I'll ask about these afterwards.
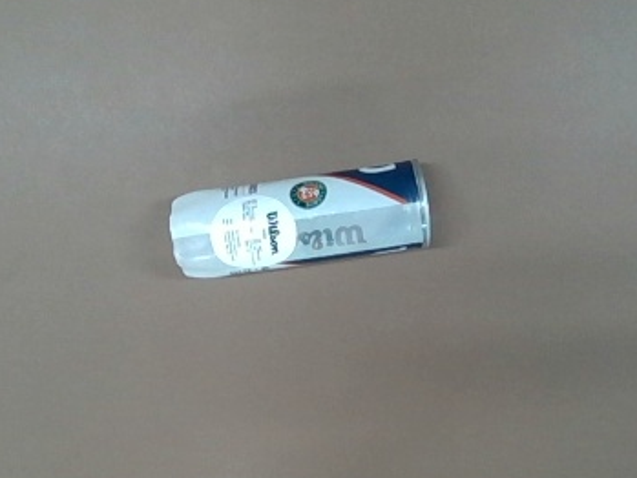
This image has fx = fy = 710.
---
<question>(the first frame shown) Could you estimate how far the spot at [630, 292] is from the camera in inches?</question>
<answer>The camera is 26 inches from the spot at [630, 292].</answer>
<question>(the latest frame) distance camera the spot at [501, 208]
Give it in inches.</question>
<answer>Maybe 25 inches.</answer>
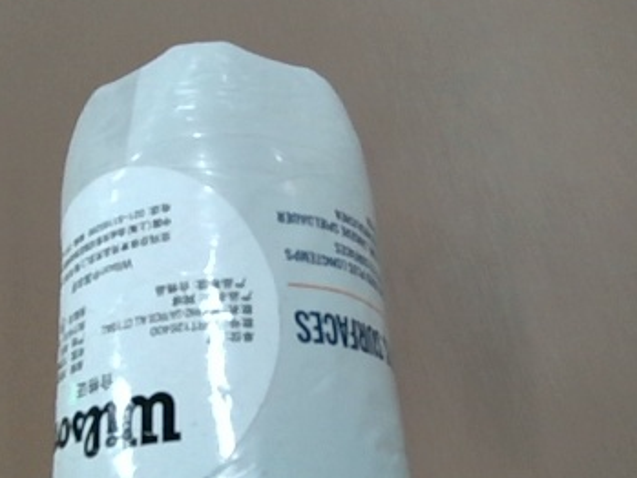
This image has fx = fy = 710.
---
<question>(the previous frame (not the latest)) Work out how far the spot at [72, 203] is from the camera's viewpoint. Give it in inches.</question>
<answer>25 inches, roughly.</answer>
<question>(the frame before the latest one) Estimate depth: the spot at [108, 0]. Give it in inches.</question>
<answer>It's 24 inches away.</answer>
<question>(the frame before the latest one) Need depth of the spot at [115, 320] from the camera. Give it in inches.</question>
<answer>Somewhere near 26 inches.</answer>
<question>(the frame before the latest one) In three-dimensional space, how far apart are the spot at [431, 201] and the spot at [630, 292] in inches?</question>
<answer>Somewhere around 8 inches.</answer>
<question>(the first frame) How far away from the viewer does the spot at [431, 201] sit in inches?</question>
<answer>I'd say 25 inches.</answer>
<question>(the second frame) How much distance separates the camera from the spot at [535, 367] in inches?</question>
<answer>Depth: 8 inches.</answer>
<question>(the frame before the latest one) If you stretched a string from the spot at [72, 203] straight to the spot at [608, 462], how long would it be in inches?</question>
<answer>22 inches or so.</answer>
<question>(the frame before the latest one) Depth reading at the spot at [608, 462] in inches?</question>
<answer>26 inches.</answer>
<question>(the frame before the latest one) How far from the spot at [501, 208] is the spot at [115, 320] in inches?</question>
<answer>Close to 14 inches.</answer>
